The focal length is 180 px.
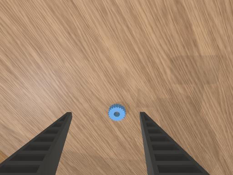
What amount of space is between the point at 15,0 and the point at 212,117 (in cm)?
49.3

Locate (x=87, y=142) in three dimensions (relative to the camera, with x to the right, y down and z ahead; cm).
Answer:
(-7.9, 15.2, 48.9)

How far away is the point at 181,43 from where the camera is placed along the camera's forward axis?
35.0 centimetres

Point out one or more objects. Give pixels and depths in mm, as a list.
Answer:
- gear (118, 109): 414 mm

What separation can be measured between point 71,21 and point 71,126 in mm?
265

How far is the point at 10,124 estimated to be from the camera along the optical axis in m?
0.477

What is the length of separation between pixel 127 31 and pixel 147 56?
0.218ft

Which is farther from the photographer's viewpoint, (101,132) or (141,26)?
(101,132)

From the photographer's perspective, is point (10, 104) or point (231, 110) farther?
point (10, 104)

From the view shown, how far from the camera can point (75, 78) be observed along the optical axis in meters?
0.400

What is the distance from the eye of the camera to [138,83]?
0.395 m

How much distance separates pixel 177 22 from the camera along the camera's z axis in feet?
1.089

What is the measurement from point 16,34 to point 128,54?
0.233 meters

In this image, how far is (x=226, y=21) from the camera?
0.326m

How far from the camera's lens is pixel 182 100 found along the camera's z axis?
0.409 metres

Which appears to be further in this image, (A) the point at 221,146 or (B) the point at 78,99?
(A) the point at 221,146

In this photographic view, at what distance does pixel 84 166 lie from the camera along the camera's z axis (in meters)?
0.536

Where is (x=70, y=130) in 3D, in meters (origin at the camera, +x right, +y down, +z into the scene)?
(-0.123, 0.114, 0.472)
